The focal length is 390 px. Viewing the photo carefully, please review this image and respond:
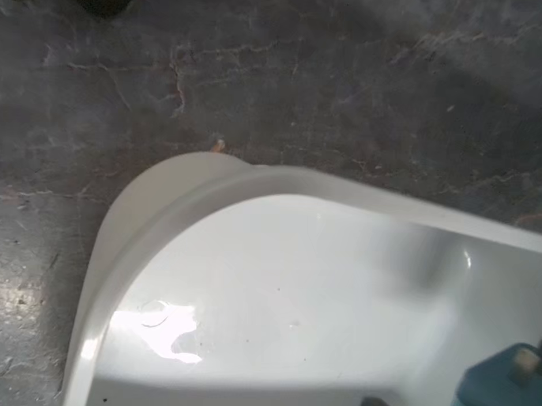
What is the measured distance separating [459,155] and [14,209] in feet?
0.690

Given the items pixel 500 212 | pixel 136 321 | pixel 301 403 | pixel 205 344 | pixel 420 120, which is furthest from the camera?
pixel 500 212

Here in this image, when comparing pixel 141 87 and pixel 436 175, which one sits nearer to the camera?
pixel 141 87

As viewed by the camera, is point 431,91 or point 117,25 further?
point 431,91

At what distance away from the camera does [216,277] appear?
0.563 feet

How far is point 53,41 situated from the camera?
0.368 ft

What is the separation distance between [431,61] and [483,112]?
46 mm

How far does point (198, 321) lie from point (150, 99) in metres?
0.096

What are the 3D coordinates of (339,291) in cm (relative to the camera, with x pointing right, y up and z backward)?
(3.2, -4.3, -21.3)

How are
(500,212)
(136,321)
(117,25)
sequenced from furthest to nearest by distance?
(500,212), (136,321), (117,25)

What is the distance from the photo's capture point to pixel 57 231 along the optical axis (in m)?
0.130

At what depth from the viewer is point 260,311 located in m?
0.192

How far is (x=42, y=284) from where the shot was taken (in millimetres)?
133

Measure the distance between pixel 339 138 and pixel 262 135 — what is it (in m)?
0.038

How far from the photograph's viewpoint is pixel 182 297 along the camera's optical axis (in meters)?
0.166

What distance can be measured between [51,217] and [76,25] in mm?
63

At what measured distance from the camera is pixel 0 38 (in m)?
0.104

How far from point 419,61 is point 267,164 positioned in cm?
7.9

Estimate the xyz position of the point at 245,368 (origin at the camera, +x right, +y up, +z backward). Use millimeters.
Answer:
(-15, -80, -201)

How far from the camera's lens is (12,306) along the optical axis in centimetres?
13.0

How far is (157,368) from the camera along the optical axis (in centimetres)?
17.2

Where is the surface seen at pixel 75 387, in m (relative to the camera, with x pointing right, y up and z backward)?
(-0.044, -0.039, -0.078)

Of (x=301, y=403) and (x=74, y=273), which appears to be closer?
(x=74, y=273)
